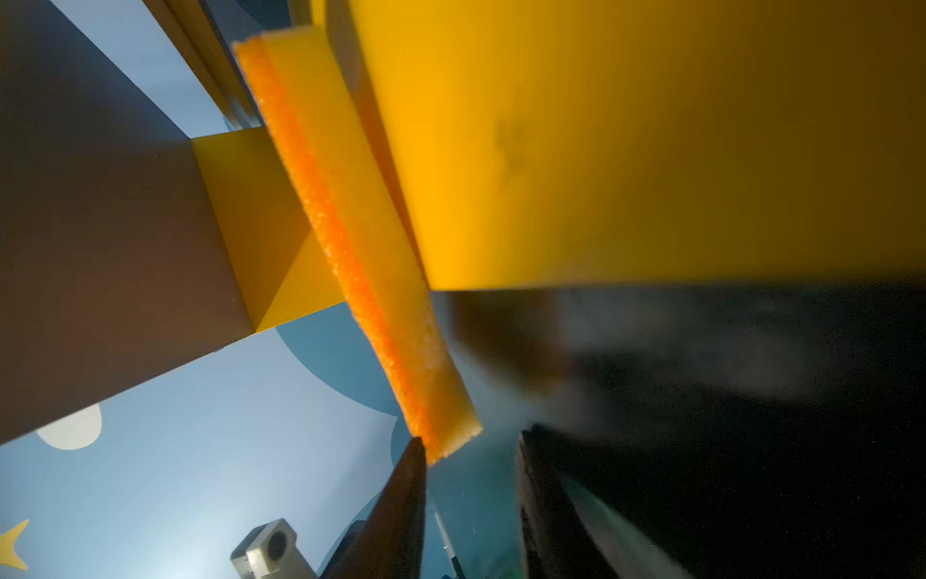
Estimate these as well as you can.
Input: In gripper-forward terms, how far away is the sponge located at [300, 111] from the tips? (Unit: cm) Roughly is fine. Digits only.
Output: 2
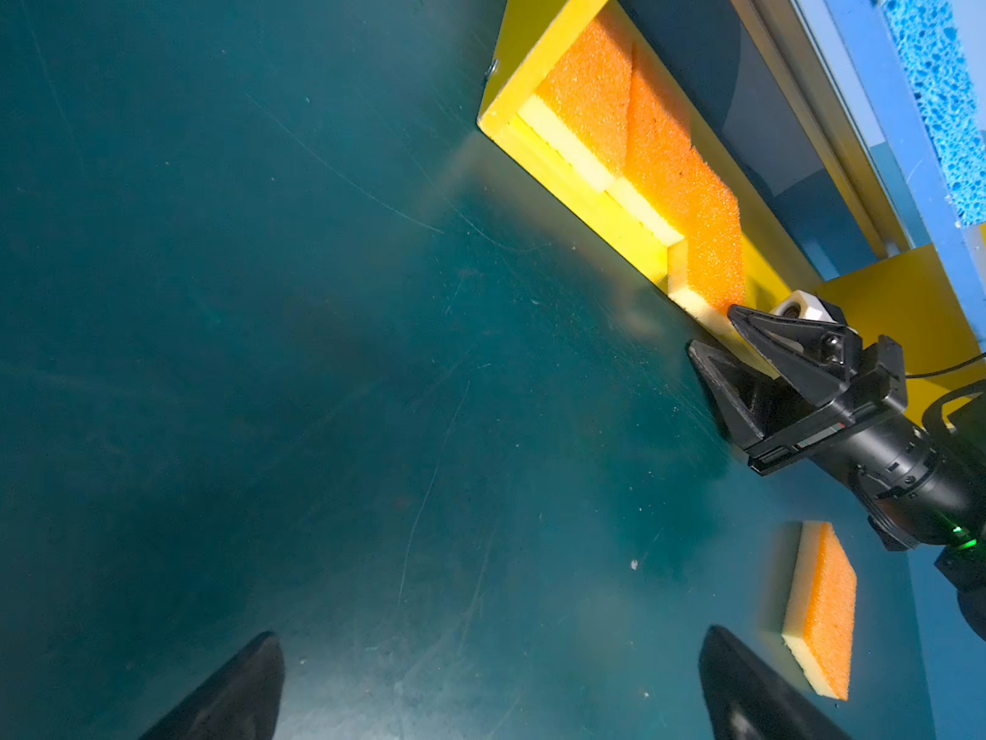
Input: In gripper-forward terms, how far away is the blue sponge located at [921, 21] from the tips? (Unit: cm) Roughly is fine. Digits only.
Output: 13
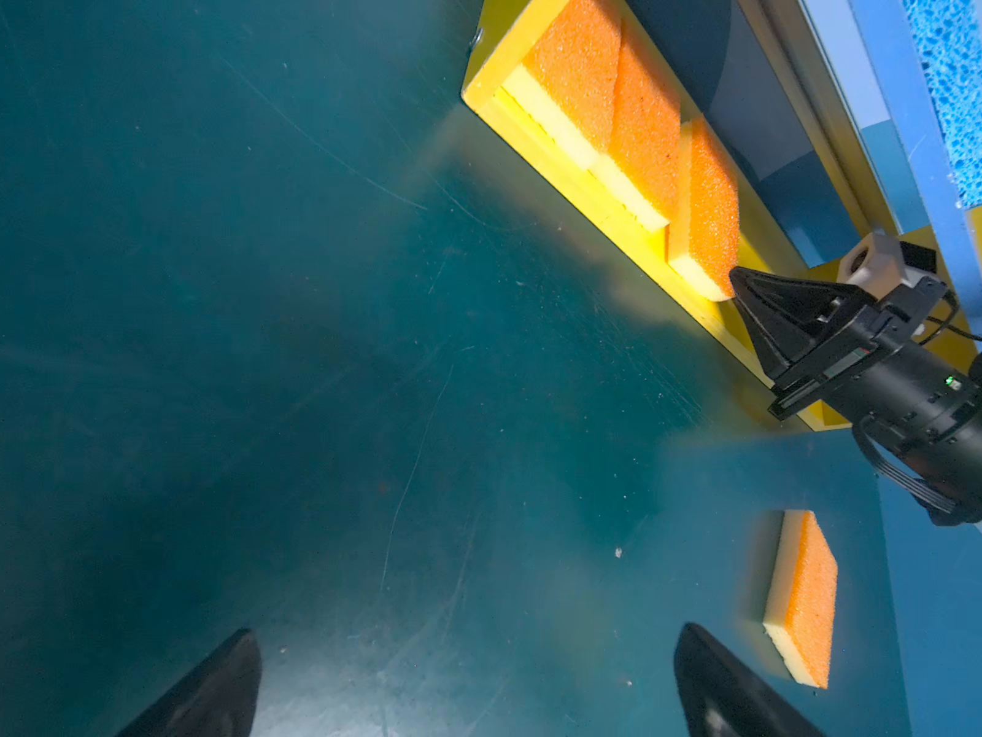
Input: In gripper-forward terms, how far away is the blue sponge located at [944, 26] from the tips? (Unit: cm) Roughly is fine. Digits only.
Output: 13
